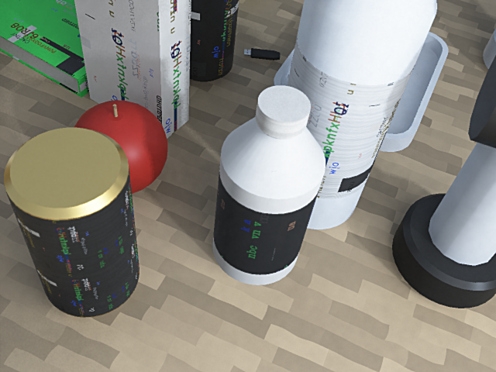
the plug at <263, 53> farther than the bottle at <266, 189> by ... 24.3 cm
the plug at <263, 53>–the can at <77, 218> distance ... 33.5 cm
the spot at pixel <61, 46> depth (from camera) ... 51.9 cm
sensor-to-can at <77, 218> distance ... 28.7 cm
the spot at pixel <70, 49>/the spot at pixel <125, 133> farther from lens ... The spot at pixel <70, 49>
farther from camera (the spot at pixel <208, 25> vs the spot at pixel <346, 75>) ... The spot at pixel <208, 25>
